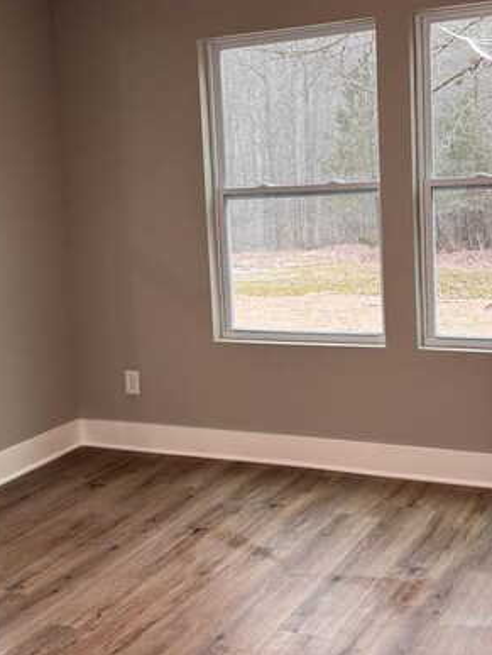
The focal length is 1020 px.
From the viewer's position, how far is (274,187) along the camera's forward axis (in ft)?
15.5

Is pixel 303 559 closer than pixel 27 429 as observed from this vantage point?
Yes

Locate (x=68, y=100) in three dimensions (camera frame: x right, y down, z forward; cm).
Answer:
(-90, -115, 505)

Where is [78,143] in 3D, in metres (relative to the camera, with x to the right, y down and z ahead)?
(-0.85, -0.93, 5.07)

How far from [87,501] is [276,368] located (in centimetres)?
107

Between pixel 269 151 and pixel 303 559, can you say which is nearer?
pixel 303 559

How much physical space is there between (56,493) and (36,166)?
5.21 feet

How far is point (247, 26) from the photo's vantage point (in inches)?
180

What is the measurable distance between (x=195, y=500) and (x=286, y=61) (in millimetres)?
2005

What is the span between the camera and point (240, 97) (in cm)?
474

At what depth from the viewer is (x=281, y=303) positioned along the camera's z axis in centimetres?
480

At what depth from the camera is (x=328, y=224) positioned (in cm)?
463

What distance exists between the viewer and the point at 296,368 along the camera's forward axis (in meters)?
4.77

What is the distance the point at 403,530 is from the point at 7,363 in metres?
2.01

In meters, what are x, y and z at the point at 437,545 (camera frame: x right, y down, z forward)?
(0.70, 0.80, 3.83)

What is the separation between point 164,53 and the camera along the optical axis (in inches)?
188

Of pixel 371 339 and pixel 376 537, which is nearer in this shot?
pixel 376 537

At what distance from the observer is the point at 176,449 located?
5116 mm

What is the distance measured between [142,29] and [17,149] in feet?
2.74

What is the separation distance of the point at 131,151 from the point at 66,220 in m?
0.53

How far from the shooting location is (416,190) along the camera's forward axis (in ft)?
14.4
